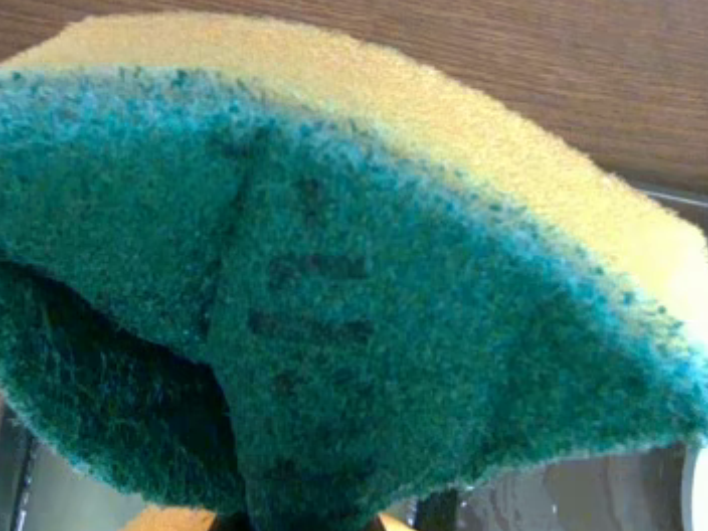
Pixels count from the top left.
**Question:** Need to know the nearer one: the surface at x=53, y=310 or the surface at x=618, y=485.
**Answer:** It looks like the surface at x=53, y=310 is nearer.

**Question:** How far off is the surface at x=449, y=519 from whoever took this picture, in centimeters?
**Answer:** 30.5 cm or so.

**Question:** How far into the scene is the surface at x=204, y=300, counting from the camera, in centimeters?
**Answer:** It's roughly 6.3 cm from the lens.

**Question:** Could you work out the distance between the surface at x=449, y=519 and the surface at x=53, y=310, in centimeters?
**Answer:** Straight line: 27.5 cm.

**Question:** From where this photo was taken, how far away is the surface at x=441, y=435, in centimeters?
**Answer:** Somewhere near 6.5 cm.

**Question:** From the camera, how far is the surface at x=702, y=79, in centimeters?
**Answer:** It's roughly 36.0 cm from the lens.

